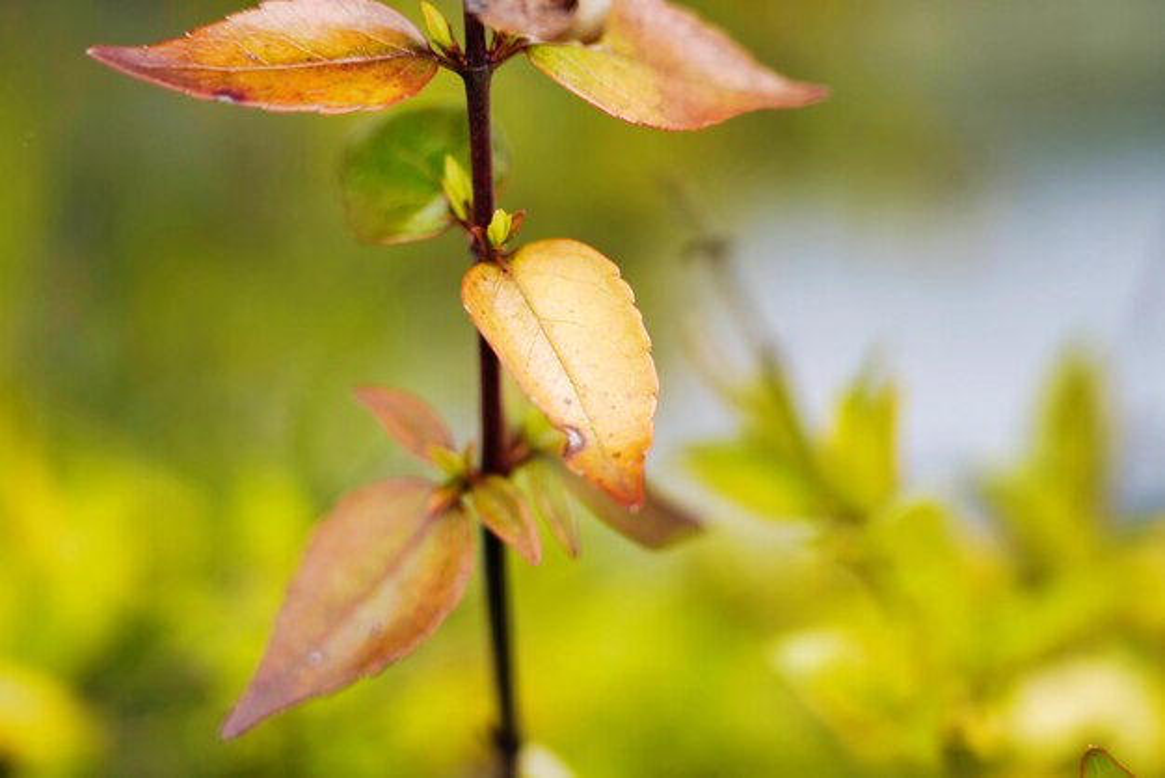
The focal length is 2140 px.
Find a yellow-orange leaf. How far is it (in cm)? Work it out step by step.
Position in the image: (574, 354)
Edge pixels: (520, 252), (642, 496)
Size in pixels = √((642 − 520)² + (496 − 252)²) = 273 px
Physical size ≈ 2.7 cm
Distance from the camera = focal length × physical size / size in pixels = 2140 × 2.7 / 273 = 21.2 cm
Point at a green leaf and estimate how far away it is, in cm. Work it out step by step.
Position in the image: (1059, 475)
Edge pixels: (1039, 574), (1084, 360)
Size in pixels = √((1084 − 1039)² + (574 − 360)²) = 219 px
Physical size ≈ 3.4 cm
Distance from the camera = focal length × physical size / size in pixels = 2140 × 3.4 / 219 = 33.2 cm
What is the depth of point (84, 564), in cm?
36.1
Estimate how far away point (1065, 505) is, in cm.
33.0
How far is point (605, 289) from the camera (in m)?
0.22
